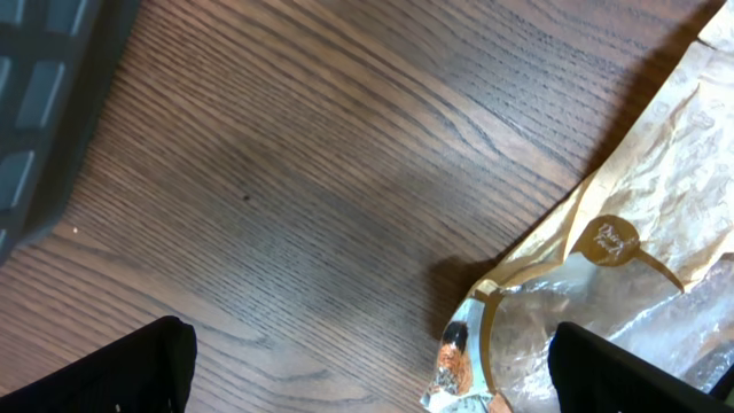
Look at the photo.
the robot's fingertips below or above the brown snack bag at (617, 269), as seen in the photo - below
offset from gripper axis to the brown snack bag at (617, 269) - right 108 millimetres; down 22 millimetres
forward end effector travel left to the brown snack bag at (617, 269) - 61 millimetres
